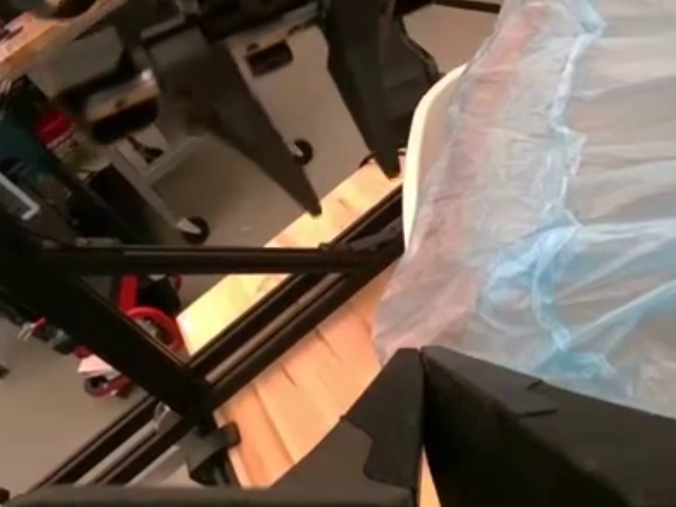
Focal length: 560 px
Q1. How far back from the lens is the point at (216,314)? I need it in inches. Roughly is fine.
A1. Roughly 27 in from the viewpoint.

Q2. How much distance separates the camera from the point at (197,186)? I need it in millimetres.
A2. It's 2867 mm away.

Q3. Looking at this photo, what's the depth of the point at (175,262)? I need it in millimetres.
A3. 501 mm from the camera.

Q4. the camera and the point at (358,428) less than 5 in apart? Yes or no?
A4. Yes

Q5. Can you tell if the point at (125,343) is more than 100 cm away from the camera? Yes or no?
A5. No

